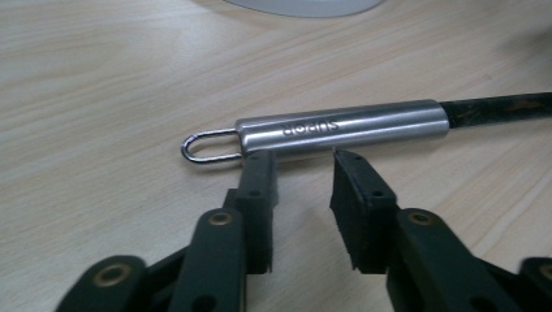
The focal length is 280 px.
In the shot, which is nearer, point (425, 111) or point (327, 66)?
point (425, 111)

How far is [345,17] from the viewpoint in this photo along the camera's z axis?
19.0cm

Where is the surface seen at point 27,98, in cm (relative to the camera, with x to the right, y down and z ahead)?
(-10.8, -2.5, 12.2)

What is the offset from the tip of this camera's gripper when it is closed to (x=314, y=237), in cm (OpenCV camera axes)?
(0.6, 2.6, 0.2)

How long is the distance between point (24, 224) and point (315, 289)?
0.107 metres

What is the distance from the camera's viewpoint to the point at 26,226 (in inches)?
3.89

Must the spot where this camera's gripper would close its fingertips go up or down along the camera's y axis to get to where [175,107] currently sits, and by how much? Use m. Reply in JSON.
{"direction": "up", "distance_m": 0.031}

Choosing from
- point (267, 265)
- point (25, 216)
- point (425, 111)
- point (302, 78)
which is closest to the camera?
point (267, 265)

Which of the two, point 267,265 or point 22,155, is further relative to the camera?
point 22,155

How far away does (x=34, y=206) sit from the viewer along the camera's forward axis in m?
0.102

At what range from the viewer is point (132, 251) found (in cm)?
10.1

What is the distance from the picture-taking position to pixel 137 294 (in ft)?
0.175

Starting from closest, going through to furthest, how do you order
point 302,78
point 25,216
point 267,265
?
point 267,265 → point 25,216 → point 302,78

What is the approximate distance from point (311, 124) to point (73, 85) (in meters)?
0.110

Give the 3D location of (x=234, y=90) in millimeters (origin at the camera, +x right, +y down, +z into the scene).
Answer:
(-21, -34, 144)

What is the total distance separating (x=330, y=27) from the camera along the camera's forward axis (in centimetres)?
18.1

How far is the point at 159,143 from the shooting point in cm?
12.3

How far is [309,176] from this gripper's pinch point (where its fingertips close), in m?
0.016

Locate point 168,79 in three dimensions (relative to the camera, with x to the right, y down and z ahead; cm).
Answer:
(-5.3, -3.8, 13.9)

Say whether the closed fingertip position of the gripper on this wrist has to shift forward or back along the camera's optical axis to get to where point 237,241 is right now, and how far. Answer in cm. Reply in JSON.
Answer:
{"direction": "back", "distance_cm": 5.1}

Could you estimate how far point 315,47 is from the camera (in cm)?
17.0

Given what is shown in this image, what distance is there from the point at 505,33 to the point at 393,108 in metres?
0.166

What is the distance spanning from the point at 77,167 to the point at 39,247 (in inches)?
1.23

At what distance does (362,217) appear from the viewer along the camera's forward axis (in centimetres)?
7.2

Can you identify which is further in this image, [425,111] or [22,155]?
[425,111]

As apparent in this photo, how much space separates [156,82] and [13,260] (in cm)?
8.8

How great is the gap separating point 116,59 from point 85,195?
7.1 centimetres
